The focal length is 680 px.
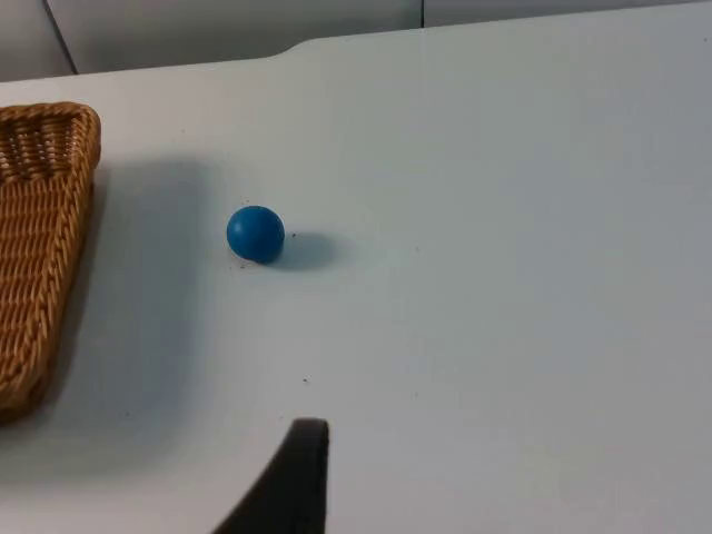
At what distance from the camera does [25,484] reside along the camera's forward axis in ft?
1.367

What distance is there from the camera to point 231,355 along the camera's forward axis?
0.467 m

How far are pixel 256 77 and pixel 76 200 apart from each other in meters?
0.268

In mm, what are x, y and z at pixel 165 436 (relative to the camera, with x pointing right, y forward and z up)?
(-120, 430, -95)

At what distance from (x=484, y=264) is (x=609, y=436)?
0.154 meters

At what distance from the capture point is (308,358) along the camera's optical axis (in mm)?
460

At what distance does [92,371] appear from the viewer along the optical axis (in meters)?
0.468

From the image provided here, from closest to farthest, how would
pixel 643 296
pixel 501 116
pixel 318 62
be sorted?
pixel 643 296 < pixel 501 116 < pixel 318 62

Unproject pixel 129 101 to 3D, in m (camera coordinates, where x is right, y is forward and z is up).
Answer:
(-0.226, 0.685, 0.185)

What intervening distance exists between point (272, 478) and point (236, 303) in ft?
1.352

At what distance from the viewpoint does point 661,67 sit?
65.0cm

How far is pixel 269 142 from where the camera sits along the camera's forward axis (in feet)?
2.040

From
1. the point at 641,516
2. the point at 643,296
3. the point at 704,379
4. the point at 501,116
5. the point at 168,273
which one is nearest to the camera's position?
the point at 641,516

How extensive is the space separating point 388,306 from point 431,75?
0.979 ft

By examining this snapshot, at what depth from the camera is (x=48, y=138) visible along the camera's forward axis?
1.918 feet

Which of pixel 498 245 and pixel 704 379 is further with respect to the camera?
pixel 498 245

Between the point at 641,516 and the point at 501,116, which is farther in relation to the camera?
the point at 501,116

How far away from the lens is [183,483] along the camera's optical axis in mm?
408

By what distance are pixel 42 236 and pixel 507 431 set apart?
39.2 centimetres

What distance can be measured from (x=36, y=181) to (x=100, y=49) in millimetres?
231

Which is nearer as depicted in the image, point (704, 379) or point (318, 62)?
point (704, 379)

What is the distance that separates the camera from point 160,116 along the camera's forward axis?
664mm

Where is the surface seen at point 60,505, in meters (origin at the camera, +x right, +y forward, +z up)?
(-0.174, 0.405, -0.130)
